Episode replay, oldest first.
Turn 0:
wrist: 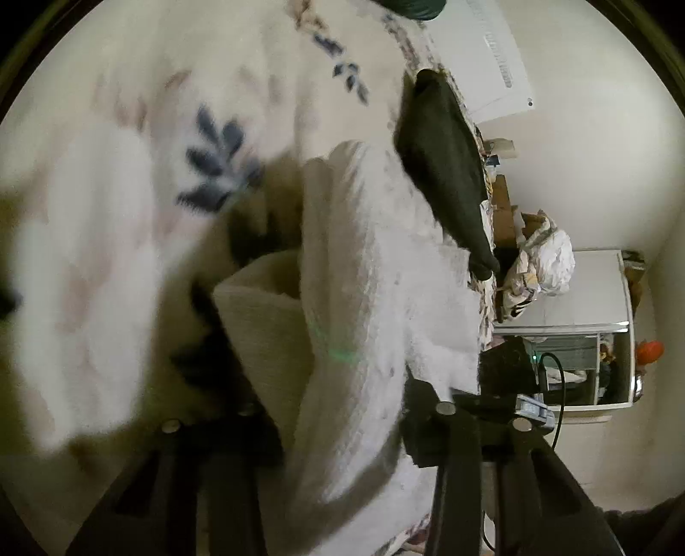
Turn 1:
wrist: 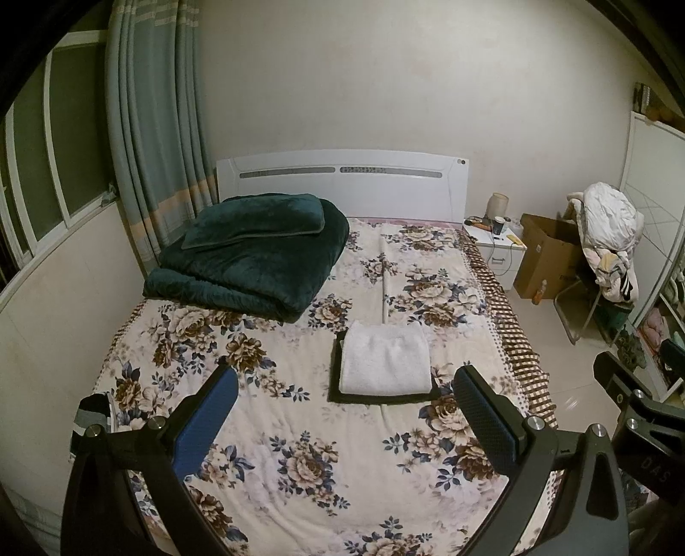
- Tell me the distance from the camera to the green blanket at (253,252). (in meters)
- 0.998 m.
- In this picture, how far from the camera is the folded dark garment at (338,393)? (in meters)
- 0.713 m.
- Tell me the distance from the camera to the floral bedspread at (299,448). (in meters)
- 0.580 m.
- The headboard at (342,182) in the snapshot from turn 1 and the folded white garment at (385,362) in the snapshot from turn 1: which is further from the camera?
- The headboard.
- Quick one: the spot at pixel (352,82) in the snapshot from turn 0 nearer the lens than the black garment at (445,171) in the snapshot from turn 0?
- Yes.
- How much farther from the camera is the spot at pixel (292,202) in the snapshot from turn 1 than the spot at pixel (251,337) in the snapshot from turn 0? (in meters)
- 1.079 m.
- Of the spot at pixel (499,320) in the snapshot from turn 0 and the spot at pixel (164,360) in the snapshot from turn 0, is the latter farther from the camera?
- No.
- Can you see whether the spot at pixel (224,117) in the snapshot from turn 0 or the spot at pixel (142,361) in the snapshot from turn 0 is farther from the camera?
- The spot at pixel (224,117) in the snapshot from turn 0.
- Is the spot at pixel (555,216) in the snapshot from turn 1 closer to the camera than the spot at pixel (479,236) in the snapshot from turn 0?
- No.
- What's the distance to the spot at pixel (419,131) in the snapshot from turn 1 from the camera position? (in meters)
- 1.392 m.
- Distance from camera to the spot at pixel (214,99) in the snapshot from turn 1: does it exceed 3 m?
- No.
